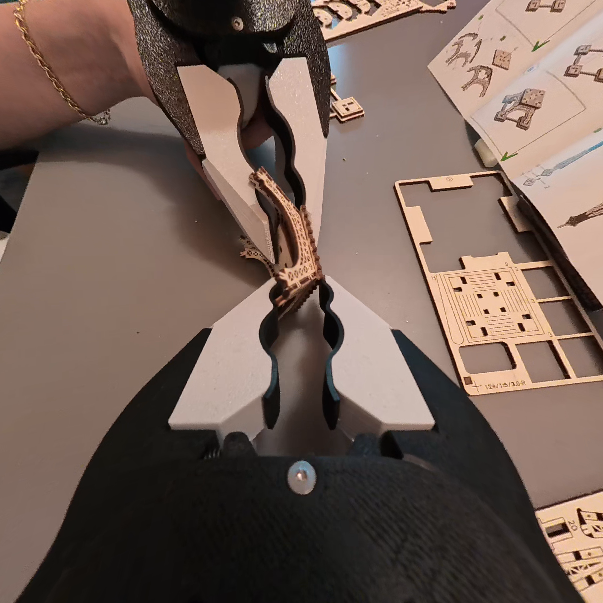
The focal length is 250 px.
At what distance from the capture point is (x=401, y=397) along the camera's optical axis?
0.227 ft

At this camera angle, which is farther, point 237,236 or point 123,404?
point 237,236

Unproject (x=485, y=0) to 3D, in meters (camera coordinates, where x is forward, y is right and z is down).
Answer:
(0.324, 0.235, -0.385)

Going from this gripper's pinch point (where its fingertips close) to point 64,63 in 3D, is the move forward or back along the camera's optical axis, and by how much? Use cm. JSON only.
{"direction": "forward", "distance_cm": 3.5}

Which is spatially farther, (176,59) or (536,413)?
(536,413)

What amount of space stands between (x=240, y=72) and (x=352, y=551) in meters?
0.20

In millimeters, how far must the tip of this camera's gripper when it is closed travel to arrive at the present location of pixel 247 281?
46

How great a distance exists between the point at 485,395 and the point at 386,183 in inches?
6.68

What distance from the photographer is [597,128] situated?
171 mm

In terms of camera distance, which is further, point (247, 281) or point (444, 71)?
point (444, 71)

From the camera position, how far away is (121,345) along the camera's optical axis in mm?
163

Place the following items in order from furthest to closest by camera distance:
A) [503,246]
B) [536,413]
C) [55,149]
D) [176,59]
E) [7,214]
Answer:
1. [7,214]
2. [55,149]
3. [503,246]
4. [536,413]
5. [176,59]

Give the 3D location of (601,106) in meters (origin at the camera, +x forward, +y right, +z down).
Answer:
(0.170, 0.202, -0.131)

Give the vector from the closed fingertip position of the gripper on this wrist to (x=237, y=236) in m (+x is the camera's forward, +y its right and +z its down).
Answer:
(0.041, -0.049, -0.036)

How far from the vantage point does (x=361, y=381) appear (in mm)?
74

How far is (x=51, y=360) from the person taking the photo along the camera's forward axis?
16.0 centimetres

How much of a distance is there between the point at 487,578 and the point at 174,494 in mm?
53

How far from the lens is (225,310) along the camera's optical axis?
0.560ft

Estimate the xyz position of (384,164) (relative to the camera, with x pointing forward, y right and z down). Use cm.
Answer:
(22.0, 7.2, -11.9)

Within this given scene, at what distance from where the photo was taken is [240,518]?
44 mm

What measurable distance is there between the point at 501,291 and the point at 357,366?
0.15 meters

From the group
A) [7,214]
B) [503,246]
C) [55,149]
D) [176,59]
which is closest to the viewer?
[176,59]

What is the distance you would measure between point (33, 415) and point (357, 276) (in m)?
0.21

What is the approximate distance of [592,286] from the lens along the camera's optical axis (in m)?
0.15

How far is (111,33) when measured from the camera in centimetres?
17.3

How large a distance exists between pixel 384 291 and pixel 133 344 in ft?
0.56

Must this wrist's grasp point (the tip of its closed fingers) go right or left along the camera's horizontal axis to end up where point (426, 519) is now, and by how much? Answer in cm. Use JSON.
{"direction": "right", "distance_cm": 2.2}
